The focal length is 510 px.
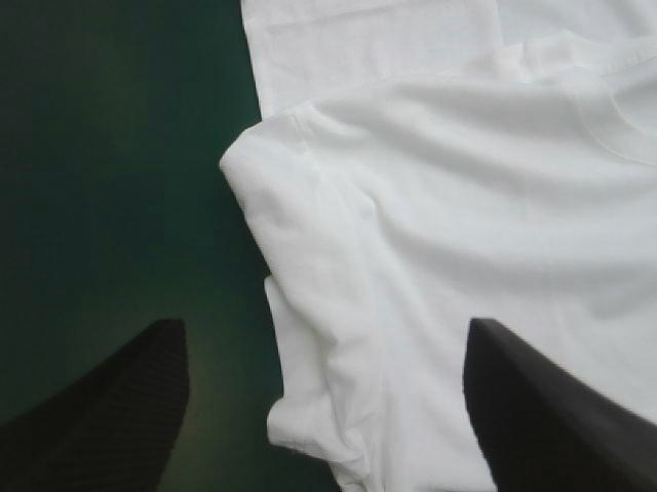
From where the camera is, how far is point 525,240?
31.2 centimetres

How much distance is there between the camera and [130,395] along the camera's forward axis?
0.293 feet

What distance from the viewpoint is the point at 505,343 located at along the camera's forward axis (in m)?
0.101

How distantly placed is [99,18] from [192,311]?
0.214m

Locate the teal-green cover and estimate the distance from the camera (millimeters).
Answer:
(104, 154), 346 millimeters

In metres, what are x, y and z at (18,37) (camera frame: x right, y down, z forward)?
(-0.216, -0.130, 0.363)

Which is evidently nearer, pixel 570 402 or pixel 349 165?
pixel 570 402

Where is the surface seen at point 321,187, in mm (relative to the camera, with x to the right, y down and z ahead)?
(-2, -21, 318)

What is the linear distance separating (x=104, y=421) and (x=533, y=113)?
0.305m

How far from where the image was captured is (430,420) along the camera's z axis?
0.303 metres

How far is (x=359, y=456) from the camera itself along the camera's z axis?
285 mm

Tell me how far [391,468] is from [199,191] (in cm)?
20.7

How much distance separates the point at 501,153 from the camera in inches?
12.53

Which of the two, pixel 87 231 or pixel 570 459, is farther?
pixel 87 231

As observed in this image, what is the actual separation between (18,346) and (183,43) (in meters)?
0.230

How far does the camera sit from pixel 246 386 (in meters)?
0.319

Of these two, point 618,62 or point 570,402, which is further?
point 618,62

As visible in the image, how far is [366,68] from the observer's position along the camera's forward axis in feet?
1.095
